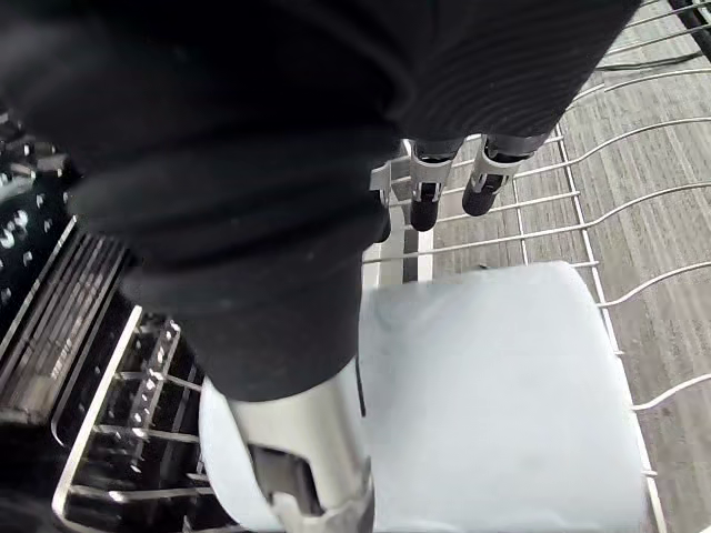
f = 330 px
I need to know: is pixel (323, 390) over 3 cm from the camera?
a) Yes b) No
a
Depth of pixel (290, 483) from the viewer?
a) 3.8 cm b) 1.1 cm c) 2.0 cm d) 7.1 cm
d
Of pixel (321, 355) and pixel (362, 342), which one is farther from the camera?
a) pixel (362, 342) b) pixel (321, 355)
a
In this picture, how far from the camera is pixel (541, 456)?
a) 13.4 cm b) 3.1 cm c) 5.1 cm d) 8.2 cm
d
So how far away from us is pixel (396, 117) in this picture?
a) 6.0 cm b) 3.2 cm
a
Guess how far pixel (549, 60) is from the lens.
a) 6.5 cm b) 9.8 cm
a
